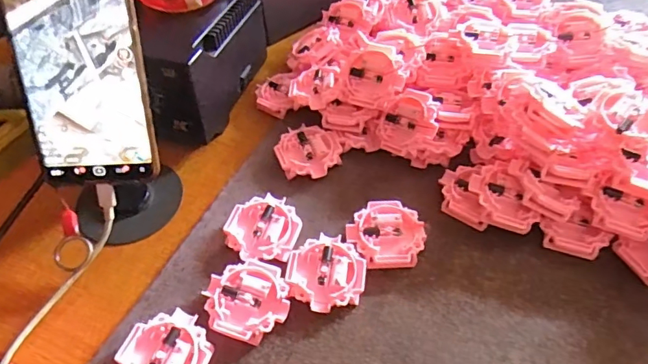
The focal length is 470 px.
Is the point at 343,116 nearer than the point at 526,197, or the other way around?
the point at 526,197

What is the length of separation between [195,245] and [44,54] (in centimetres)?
15.8

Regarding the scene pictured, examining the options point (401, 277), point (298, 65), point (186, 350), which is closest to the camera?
point (186, 350)

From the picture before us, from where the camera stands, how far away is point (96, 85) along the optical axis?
298 mm

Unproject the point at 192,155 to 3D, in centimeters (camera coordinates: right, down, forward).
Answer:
(-11.4, -2.3, 41.2)

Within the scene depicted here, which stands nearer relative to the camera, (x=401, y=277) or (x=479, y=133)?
(x=401, y=277)

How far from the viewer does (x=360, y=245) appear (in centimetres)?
33.2

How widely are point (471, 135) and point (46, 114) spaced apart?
1.006ft

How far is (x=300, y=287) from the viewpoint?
31.4 centimetres

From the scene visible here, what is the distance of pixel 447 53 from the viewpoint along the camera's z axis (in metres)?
0.41

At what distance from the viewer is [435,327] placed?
30.7 centimetres

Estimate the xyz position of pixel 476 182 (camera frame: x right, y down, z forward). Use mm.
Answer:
(113, 0, 351)

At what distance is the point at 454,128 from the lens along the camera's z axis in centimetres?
38.1

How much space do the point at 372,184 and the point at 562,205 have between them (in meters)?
0.14

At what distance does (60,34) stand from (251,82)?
0.20 meters

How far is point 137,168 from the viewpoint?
32.1 cm

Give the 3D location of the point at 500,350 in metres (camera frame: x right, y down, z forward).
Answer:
(0.111, 0.106, 0.297)

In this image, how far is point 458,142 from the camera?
0.38 metres

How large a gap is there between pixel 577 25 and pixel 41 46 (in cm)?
42.5

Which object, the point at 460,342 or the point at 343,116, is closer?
the point at 460,342

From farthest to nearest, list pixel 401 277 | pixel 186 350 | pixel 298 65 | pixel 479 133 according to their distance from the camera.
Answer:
pixel 298 65 > pixel 479 133 > pixel 401 277 > pixel 186 350

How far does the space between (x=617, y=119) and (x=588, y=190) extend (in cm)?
5.2

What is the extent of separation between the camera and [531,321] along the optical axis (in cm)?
30.9
